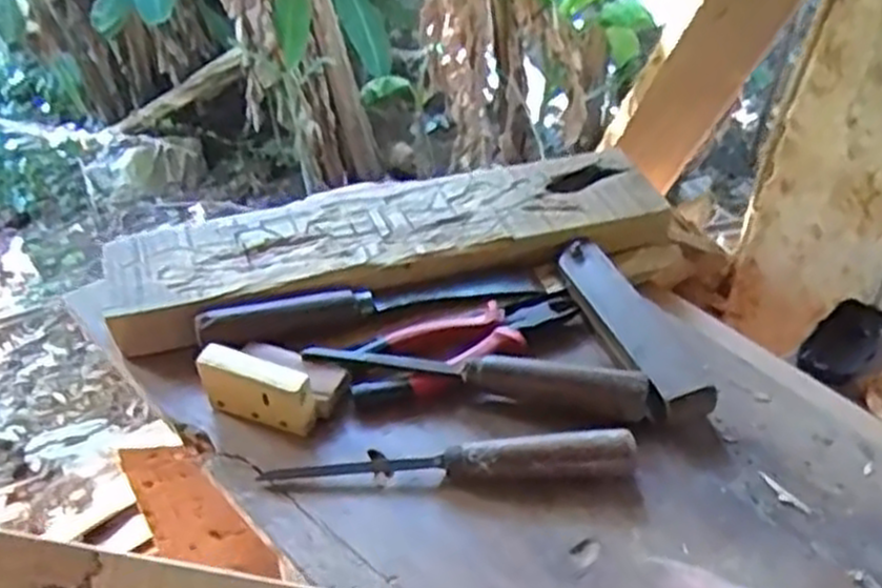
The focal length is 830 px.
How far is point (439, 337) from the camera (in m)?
0.609
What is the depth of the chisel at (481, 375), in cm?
58.0
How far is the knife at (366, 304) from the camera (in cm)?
63.3
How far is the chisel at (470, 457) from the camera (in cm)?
52.8
